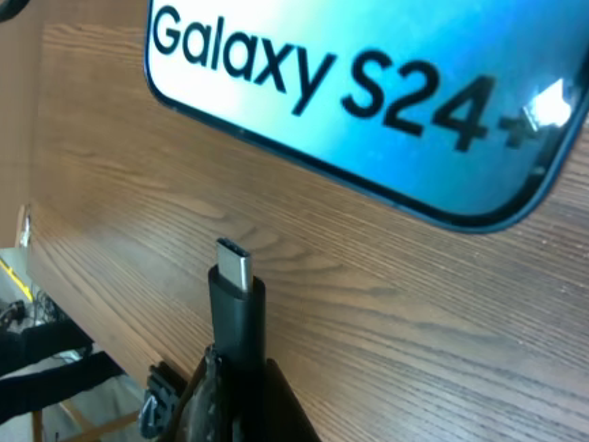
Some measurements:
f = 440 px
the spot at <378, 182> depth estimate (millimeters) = 75
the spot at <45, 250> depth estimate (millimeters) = 698
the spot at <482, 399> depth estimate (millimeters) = 303
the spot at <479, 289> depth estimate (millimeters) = 300
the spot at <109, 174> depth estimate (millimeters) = 560
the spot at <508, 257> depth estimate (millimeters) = 288
